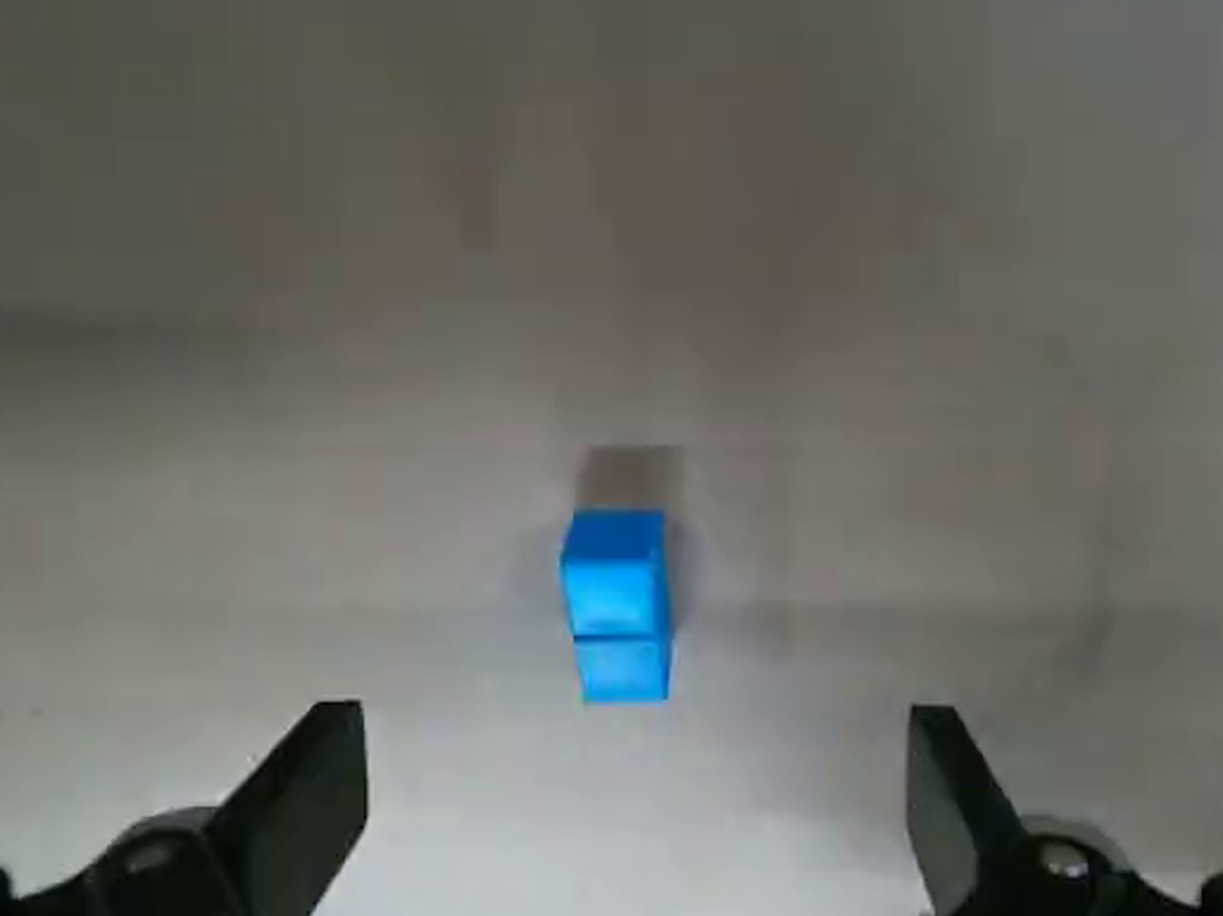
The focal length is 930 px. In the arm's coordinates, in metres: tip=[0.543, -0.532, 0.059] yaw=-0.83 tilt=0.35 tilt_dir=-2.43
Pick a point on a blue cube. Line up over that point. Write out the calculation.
Blue cube: at (619, 603)
Where the gripper would land: (655, 593)
Gap right in the picture ≈ -0.008 m
Gap up in the picture ≈ -0.002 m
Picture right, in the arm's axes = (cos(yaw), sin(yaw)) = (cos(-0.83), sin(-0.83)) = (0.675, -0.738)
Picture up, in the arm's axes = (-sin(yaw), cos(yaw)) = (0.738, 0.675)
Move = gap right × picture right + gap up × picture up = -0.008 × (0.675, -0.738) + (-0.002) × (0.738, 0.675) = (-0.007, 0.005) m
Target = tip + move = (0.543, -0.532) + (-0.007, 0.005) = (0.536, -0.527) m
Length of the move = √((-0.007)² + 0.005²) = 0.009 m
Lined up to begin with (within 0.02 m)? 0.009 < 0.02, so yes
